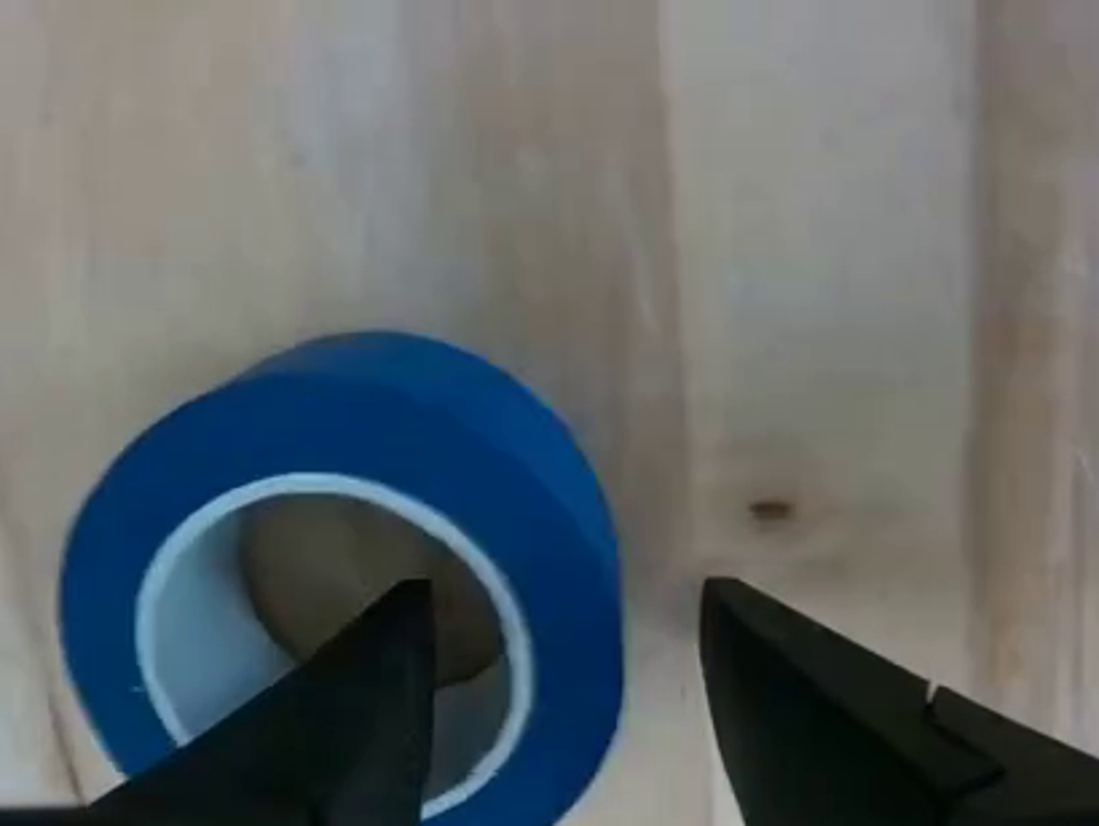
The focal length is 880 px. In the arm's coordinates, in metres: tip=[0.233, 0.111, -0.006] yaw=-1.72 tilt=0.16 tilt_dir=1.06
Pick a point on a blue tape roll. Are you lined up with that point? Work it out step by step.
Blue tape roll: at (376, 417)
Going straight down, the gripper lands at: (590, 628)
Gap right in the picture ≈ -0.024 m
Gap up in the picture ≈ 0.028 m
Picture right, in the arm's axes = (cos(yaw), sin(yaw)) = (cos(-1.72), sin(-1.72)) = (-0.149, -0.989)
Picture up, in the arm's axes = (-sin(yaw), cos(yaw)) = (0.989, -0.149)
Move = gap right · picture right + gap up · picture up = -0.024 · (-0.149, -0.989) + 0.028 · (0.989, -0.149) = (0.031, 0.020) m
Target = tip + move = (0.233, 0.111) + (0.031, 0.020) = (0.264, 0.131) m
Distance to move = √(0.031² + 0.020²) = 0.037 m
Lined up (within 0.02 m)? 0.037 ≥ 0.02, so no
